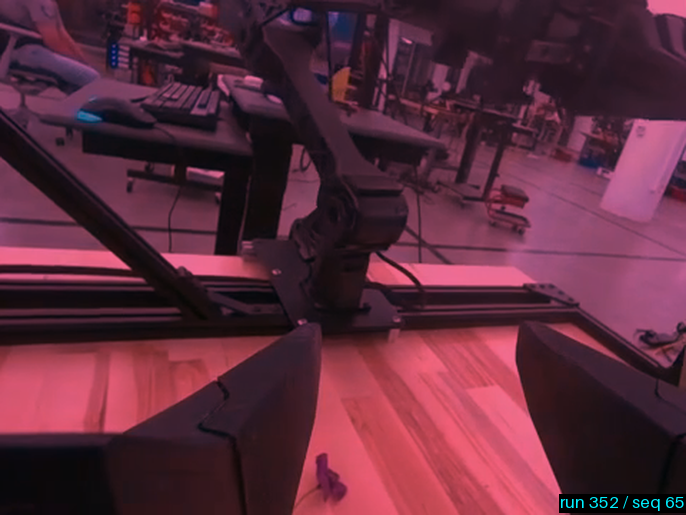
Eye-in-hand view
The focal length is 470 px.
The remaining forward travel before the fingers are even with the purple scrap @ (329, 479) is 0.149 meters.
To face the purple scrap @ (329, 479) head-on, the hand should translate 0.043 meters to the left and 0.199 meters down.
